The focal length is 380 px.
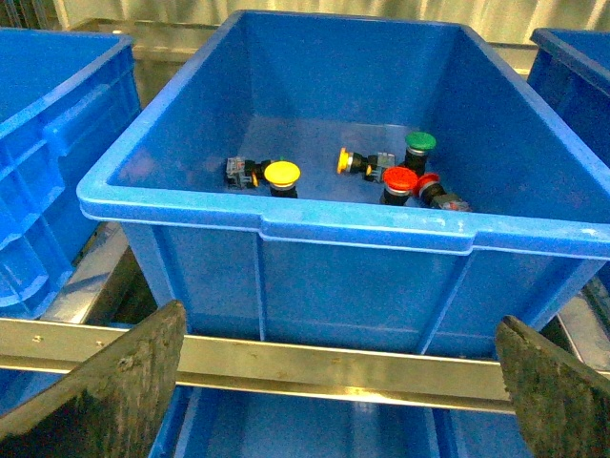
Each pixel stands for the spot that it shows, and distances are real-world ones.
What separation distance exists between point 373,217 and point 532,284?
0.434 ft

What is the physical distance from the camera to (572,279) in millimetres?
245

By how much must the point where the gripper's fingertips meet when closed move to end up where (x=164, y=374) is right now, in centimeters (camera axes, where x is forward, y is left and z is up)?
(-2.3, 3.8, -0.8)

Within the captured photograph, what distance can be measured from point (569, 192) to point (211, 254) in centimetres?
26.8

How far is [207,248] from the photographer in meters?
0.25

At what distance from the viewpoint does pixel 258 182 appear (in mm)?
521

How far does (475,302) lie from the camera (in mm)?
274

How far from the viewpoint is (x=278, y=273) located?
0.27 m

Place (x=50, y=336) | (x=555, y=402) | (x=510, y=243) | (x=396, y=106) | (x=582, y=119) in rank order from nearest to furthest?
1. (x=555, y=402)
2. (x=510, y=243)
3. (x=50, y=336)
4. (x=582, y=119)
5. (x=396, y=106)

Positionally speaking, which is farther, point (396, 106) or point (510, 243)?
point (396, 106)

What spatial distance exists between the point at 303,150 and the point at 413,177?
20.0 cm

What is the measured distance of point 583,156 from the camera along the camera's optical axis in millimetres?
282

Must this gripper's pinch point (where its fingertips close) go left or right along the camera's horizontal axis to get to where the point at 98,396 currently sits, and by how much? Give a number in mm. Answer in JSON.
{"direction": "left", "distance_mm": 46}

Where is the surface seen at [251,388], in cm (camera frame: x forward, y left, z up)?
(32.4, 4.6, -13.1)

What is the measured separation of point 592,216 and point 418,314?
0.444 ft

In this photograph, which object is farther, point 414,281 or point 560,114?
point 560,114

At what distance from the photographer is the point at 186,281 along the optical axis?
11.07 inches

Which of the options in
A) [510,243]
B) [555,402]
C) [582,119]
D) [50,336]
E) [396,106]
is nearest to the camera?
[555,402]

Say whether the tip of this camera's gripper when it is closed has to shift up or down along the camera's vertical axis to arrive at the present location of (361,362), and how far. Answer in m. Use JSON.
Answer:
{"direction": "down", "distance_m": 0.080}

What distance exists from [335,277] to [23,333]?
0.858ft

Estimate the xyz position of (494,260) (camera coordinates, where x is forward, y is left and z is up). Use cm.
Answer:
(24.4, -12.2, -1.7)

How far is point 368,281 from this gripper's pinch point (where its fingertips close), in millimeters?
166

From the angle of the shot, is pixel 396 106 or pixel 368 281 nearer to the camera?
pixel 368 281

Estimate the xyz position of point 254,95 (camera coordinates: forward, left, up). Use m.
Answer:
(0.657, 0.088, 0.239)

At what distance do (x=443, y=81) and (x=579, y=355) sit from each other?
1.417 feet

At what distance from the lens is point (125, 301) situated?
0.38 meters

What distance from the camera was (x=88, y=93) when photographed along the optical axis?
40.0 centimetres
